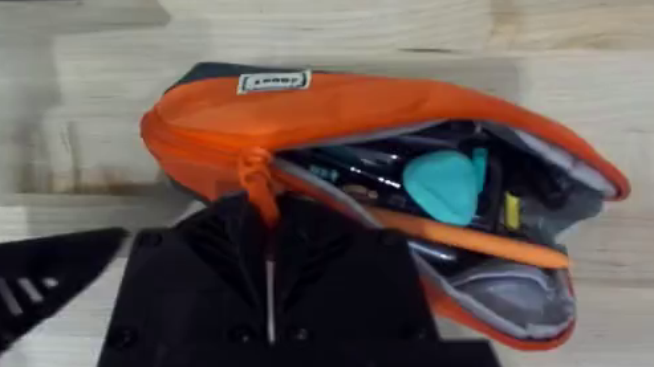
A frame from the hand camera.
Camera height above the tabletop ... 0.29 m
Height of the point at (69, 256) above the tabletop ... 0.12 m
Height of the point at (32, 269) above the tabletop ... 0.13 m
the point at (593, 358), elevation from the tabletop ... 0.00 m
